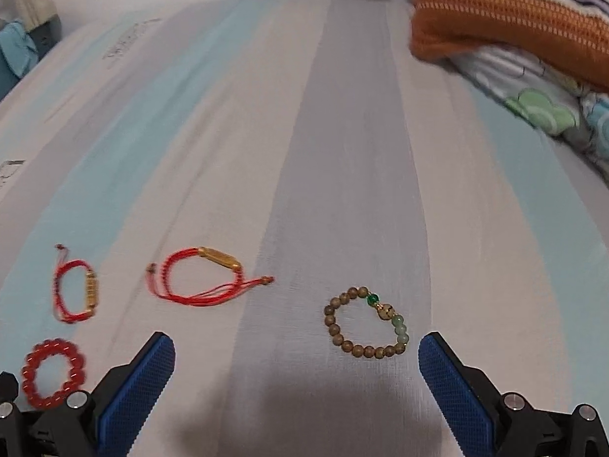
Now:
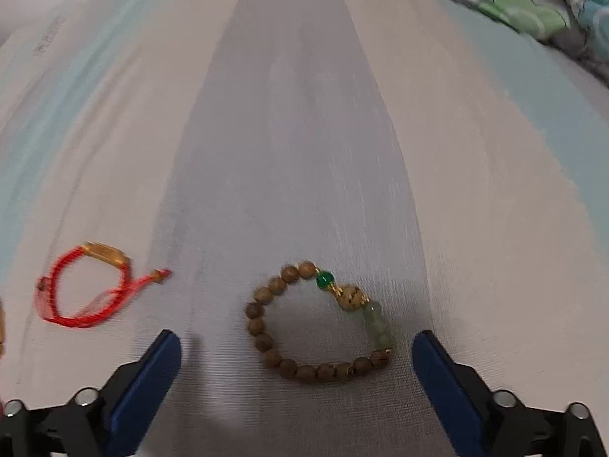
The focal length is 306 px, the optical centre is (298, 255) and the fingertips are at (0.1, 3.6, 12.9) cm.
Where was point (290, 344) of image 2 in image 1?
[350, 333]
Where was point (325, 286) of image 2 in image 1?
[372, 303]
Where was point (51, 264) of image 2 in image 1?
[163, 255]
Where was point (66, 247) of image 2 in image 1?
[179, 245]
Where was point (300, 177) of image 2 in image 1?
[361, 234]
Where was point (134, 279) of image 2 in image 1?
[245, 279]
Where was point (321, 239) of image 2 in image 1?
[372, 276]
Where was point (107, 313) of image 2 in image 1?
[223, 298]
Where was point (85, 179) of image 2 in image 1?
[193, 196]
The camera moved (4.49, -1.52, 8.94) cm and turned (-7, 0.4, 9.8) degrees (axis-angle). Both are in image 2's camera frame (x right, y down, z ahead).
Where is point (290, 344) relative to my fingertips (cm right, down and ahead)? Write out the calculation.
Same point in image 1: (350, 333)
Lens distortion: small
Without the rotation = (350, 333) rotated by (7, -0.4, -9.8) degrees = (356, 285)
Shift in x = 356 - 290 = 66 px
Pixels from centre = 356 - 298 = 58 px
Depth = (focal length * move right - pixels from centre * move ahead) / shift = (306 * 4.49 - 58 * 8.94) / 66 = (1373.94 - 518.52) / 66 = 855.42 / 66 = 13.0 cm
Right of the camera: about -0.4 cm
Down from the camera: about 3.9 cm
From the fingertips = (right, down, depth) - fingertips = (-0.4, 3.9, 13.0) - (0.1, 3.6, 12.9) = (-0.5, 0.3, 0.1) cm
Would closing now pinch that exact spot? yes
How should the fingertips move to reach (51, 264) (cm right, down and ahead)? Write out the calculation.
Same point in image 1: (163, 255)
Lens distortion: too large to triangulate
Depth: about 15.4 cm
Right of the camera: about -16.5 cm
Down from the camera: about 0.6 cm
From the fingertips = (right, down, depth) - fingertips = (-16.5, 0.6, 15.4) - (0.1, 3.6, 12.9) = (-16.6, -3.0, 2.5) cm
Would closing now pinch that exact spot? no
